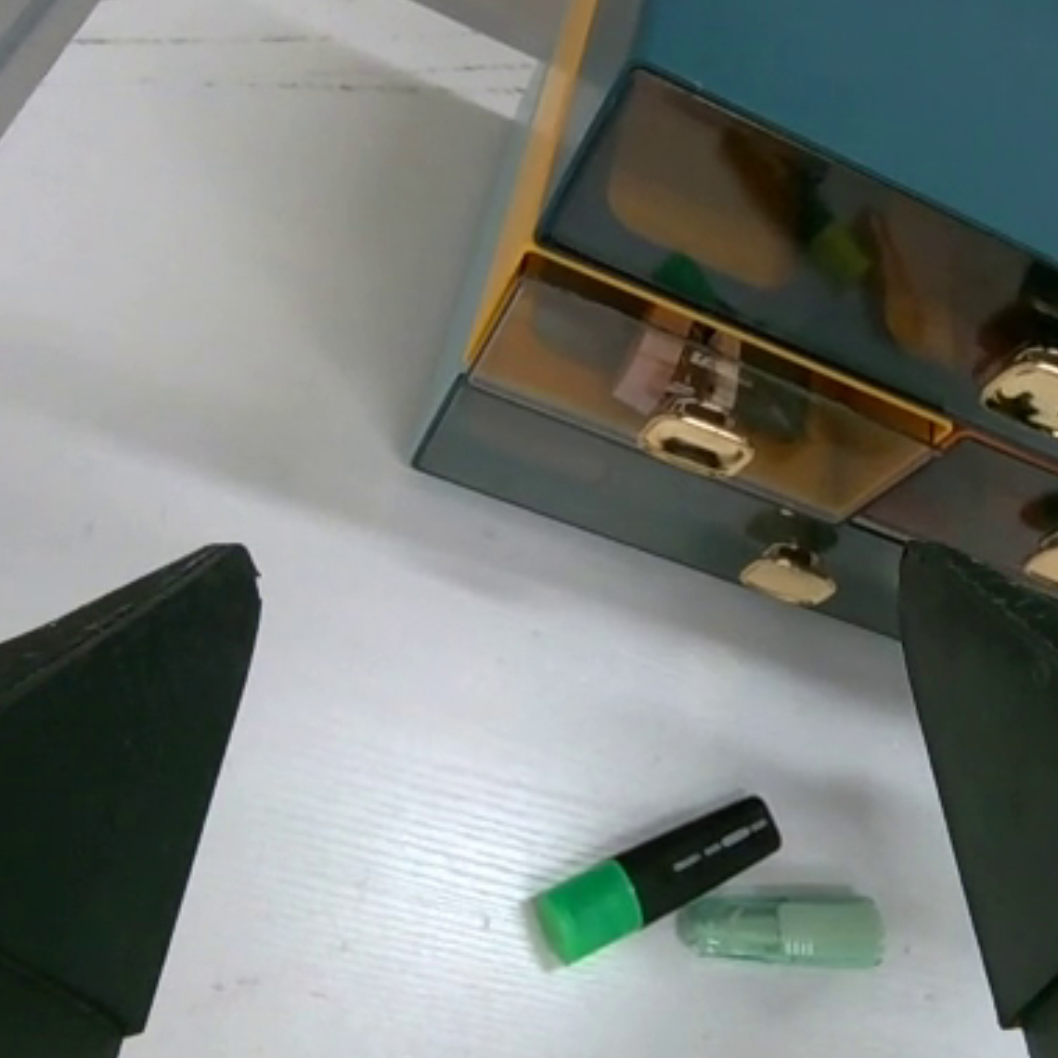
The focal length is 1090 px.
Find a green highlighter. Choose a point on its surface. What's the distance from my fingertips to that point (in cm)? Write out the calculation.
Where the fingertips would meet: at (569, 566), depth ≈ 14.9 cm
Green highlighter: at (680, 864), depth ≈ 40.8 cm
Ahead = object depth − fingertip depth = 40.8 − 14.9 = 25.9 cm
Right of the fingertips ≈ 3.2 cm
Down from the fingertips ≈ 14.0 cm
Straight-line distance = √(ahead² + right² + down²) = √(25.9² + 3.2² + 14.0²) = 29.6 cm
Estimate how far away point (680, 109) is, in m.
0.29
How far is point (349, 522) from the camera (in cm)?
43.5
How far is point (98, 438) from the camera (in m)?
0.41
